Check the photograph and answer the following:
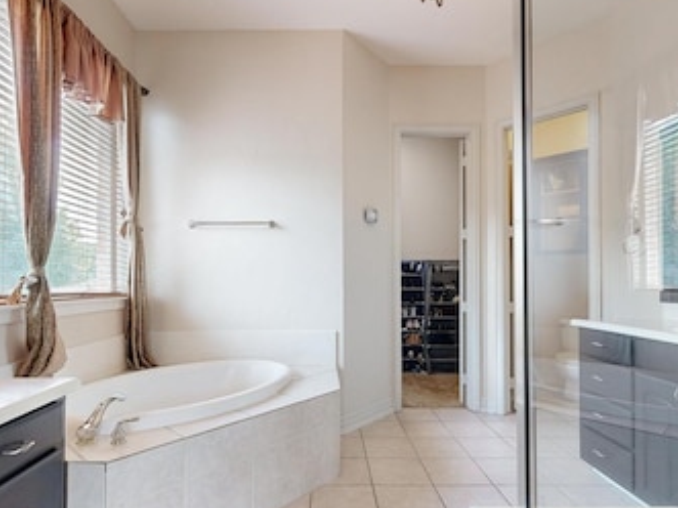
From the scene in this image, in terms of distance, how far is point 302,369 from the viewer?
2.99m

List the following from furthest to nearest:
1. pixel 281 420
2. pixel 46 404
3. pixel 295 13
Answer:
pixel 295 13 → pixel 281 420 → pixel 46 404

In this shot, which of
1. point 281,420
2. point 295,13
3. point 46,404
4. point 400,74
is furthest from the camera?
point 400,74

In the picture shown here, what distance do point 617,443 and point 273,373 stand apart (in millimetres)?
1779

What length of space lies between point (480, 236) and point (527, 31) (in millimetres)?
2775

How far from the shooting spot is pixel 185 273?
122 inches

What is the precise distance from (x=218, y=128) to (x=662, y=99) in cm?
252

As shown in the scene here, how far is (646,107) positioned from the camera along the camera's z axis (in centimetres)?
157

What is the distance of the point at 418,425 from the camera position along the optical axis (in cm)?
335

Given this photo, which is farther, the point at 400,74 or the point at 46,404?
the point at 400,74

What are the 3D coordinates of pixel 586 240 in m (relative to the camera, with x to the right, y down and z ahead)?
(0.94, -0.04, 1.76)

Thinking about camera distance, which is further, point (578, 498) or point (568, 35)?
point (568, 35)

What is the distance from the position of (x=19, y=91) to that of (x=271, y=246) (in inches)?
65.4

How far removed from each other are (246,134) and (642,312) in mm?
2504

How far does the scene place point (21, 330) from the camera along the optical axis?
6.17 ft

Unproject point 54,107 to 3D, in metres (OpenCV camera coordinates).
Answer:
(-1.32, -0.67, 2.06)

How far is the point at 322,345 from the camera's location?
10.2 ft

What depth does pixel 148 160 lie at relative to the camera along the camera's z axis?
10.2 feet

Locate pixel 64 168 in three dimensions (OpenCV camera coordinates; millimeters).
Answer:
(-1504, -454, 2432)

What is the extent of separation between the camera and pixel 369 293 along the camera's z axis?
3.42 metres

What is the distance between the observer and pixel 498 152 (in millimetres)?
3703

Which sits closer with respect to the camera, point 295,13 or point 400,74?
point 295,13

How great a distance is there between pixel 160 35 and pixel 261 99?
0.83 m
